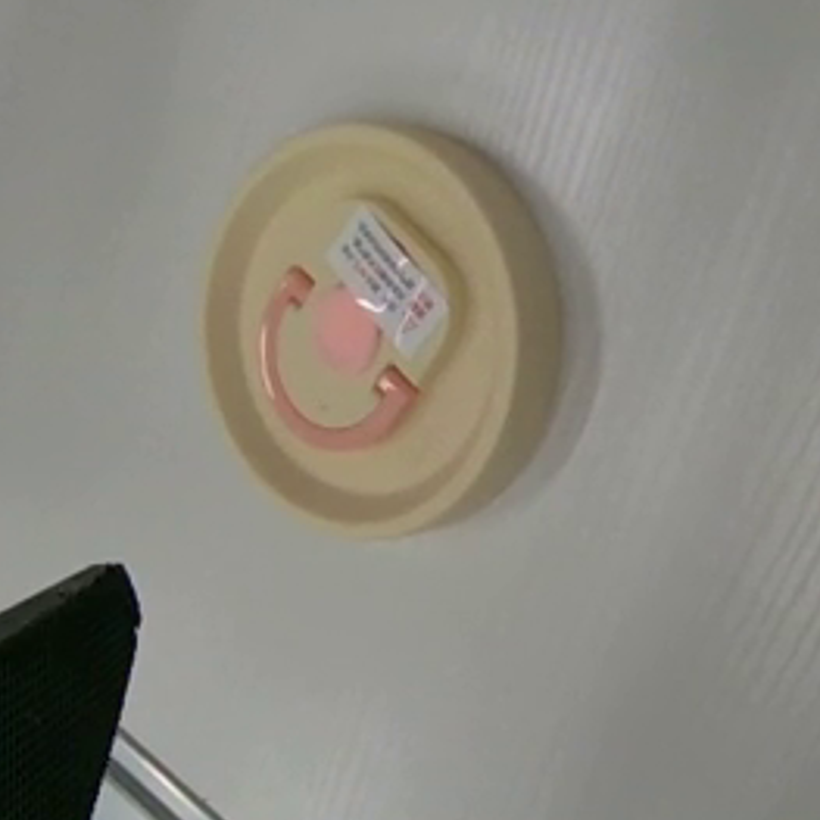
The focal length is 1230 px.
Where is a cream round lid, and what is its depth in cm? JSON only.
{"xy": [381, 288], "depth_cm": 32.7}
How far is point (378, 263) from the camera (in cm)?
32.7
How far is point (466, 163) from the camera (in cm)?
31.9
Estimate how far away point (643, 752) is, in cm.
32.0
